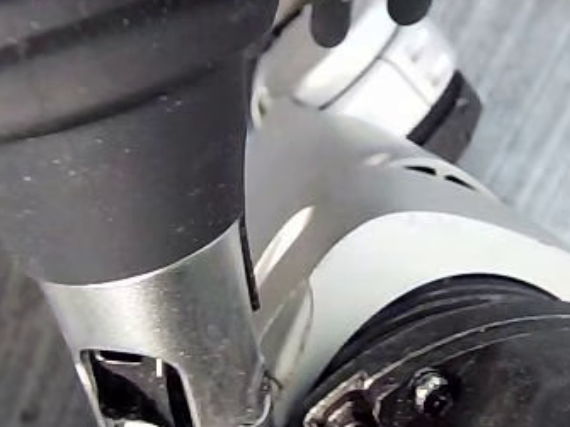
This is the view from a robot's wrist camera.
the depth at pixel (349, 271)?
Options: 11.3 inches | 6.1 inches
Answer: 6.1 inches
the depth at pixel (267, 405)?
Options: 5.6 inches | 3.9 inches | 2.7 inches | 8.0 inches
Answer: 3.9 inches
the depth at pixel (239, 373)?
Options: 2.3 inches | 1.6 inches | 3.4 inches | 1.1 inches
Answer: 3.4 inches
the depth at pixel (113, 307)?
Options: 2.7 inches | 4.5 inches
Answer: 2.7 inches
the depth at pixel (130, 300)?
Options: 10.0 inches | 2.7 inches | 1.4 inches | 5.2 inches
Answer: 2.7 inches
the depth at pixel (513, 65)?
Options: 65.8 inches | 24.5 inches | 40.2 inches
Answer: 24.5 inches
